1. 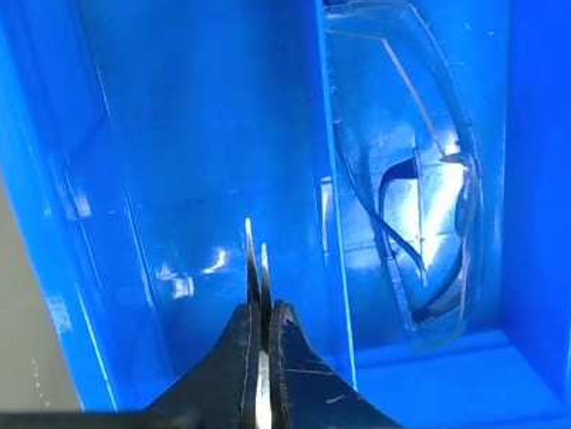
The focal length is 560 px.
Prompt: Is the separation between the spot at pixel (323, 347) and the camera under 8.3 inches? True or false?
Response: false

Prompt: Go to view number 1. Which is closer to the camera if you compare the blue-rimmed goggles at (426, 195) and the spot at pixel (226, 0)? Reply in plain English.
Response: That's the spot at pixel (226, 0).

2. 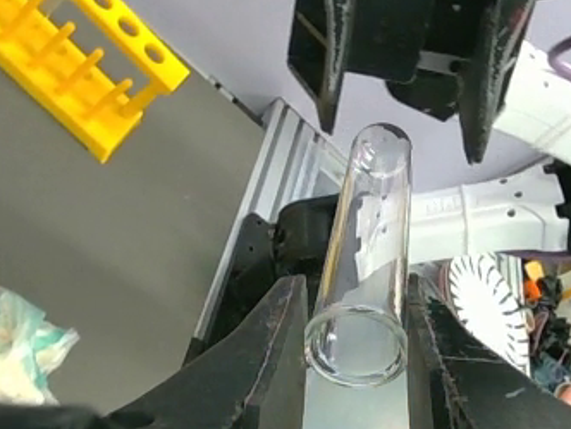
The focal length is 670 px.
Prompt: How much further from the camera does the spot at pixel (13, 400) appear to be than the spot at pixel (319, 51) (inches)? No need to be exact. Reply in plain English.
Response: It's 7 inches deeper.

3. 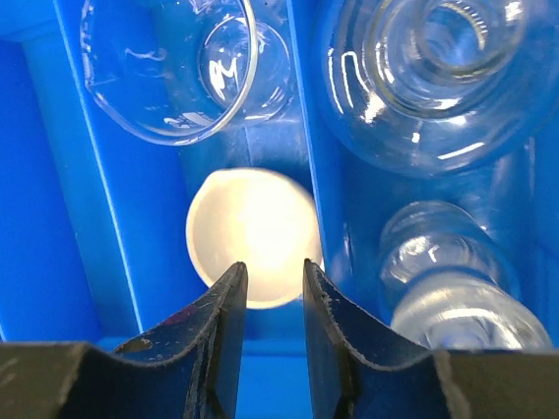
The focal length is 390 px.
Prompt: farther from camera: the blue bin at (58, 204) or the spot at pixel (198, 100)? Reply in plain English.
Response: The blue bin at (58, 204), I'd say.

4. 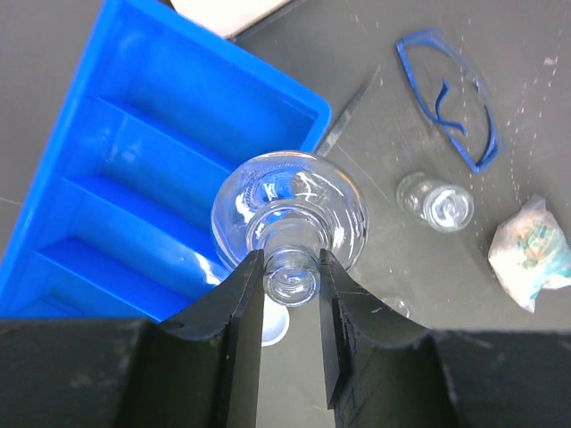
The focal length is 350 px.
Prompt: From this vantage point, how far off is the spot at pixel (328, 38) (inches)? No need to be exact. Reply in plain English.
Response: The spot at pixel (328, 38) sits about 13 inches away.

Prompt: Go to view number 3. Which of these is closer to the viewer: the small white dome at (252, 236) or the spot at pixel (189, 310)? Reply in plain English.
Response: That's the spot at pixel (189, 310).

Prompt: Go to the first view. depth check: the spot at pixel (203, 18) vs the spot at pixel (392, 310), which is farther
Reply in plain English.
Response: That would be the spot at pixel (392, 310).

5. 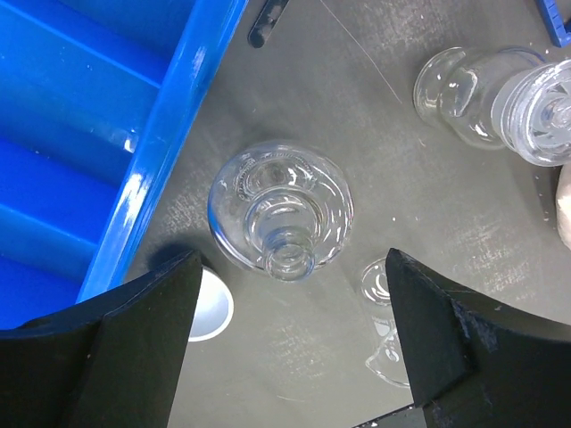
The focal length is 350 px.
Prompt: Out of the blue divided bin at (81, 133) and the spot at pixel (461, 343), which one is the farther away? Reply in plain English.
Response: It's the blue divided bin at (81, 133).

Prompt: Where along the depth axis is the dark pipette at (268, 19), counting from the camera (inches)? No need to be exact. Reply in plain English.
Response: 7 inches from the camera.

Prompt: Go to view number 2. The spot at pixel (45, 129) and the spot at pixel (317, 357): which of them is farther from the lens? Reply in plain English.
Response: Probably the spot at pixel (45, 129).

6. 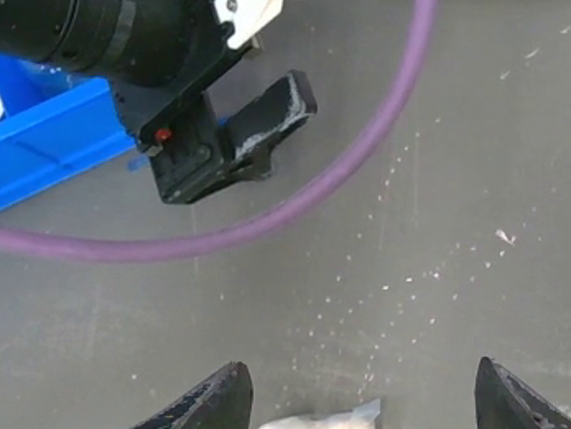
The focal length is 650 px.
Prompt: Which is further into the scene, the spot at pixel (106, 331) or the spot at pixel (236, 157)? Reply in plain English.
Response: It's the spot at pixel (106, 331).

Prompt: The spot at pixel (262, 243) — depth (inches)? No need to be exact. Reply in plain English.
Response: It's 17 inches away.

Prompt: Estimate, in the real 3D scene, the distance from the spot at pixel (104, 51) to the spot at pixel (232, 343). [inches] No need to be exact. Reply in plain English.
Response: I get 8 inches.

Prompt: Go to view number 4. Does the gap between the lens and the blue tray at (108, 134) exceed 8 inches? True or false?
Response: true

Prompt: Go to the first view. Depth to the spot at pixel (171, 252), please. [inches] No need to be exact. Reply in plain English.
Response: About 10 inches from the camera.

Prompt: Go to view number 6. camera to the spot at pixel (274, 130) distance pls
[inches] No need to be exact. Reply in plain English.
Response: 12 inches from the camera.

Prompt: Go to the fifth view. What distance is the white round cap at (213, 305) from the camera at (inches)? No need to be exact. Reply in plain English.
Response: It's about 9 inches away.

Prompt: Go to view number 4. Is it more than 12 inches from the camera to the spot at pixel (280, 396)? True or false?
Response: true

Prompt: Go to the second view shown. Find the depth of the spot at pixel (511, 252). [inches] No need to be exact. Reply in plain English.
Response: About 23 inches from the camera.

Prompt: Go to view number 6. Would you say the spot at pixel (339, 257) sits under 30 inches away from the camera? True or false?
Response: true

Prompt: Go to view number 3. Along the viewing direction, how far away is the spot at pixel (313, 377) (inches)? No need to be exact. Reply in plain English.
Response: 4 inches, roughly.

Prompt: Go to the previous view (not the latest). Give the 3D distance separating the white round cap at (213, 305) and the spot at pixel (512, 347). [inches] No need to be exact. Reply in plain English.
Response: It's about 8 inches.

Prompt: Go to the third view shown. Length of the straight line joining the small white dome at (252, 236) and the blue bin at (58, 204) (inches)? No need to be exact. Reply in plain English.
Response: roughly 5 inches

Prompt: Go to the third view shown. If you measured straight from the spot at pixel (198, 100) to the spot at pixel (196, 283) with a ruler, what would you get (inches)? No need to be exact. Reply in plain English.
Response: That's roughly 4 inches.

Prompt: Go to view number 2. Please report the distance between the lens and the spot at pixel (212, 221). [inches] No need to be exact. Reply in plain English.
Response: The spot at pixel (212, 221) sits about 29 inches away.

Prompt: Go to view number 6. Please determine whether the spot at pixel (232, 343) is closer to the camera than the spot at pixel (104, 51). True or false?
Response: false

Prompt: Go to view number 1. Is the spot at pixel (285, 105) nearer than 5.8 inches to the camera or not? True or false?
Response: false

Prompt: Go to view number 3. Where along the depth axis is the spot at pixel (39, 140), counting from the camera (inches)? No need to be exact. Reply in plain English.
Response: Maybe 9 inches.

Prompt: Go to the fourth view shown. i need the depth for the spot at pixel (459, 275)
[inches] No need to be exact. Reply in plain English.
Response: Close to 15 inches.

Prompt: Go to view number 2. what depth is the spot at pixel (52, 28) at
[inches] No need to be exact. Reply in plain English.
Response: The depth is 26 inches.

